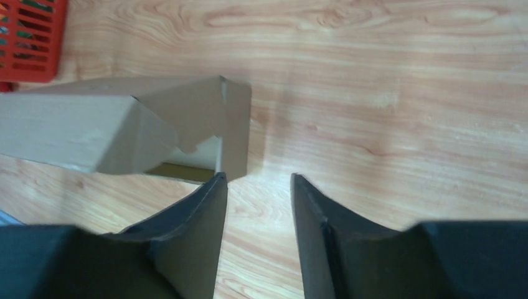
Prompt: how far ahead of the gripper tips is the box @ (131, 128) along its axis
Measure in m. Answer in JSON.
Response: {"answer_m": 0.024}

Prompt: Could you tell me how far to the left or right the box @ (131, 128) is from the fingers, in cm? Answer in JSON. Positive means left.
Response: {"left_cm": 6.8}

